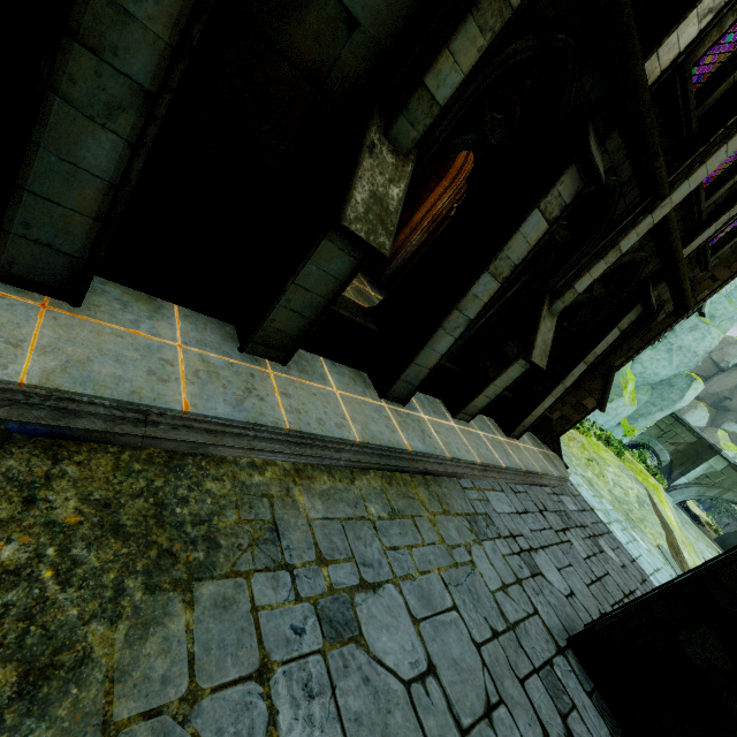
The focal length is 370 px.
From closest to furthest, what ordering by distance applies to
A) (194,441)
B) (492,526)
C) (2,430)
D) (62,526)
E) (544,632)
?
(62,526), (2,430), (194,441), (544,632), (492,526)

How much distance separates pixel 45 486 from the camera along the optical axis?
2479 mm

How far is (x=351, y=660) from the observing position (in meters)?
2.99

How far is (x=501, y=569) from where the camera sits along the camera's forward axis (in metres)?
5.45

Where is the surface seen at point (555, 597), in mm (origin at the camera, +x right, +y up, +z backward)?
(3001, -3666, -5910)

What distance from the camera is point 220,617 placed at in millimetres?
2596

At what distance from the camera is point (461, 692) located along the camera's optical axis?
3.45 m

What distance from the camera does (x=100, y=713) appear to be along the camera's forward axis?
1922 mm

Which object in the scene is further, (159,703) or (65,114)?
(65,114)

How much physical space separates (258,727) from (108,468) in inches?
80.4

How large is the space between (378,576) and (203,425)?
234cm

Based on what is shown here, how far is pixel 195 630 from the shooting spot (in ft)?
8.02

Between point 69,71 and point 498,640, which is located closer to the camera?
point 69,71

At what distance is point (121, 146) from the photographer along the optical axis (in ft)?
9.42

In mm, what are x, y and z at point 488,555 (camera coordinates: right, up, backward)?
(1799, -2797, -5508)

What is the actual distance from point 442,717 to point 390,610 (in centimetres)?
87

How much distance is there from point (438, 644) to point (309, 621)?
1.53 m

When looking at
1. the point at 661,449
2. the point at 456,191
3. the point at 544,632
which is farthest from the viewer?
the point at 661,449

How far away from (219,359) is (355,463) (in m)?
2.17

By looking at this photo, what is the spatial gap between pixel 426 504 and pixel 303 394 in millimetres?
2436

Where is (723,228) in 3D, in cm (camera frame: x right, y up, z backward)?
(832, 328, -863)

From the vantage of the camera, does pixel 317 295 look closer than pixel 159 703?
No

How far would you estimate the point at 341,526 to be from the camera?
397 cm
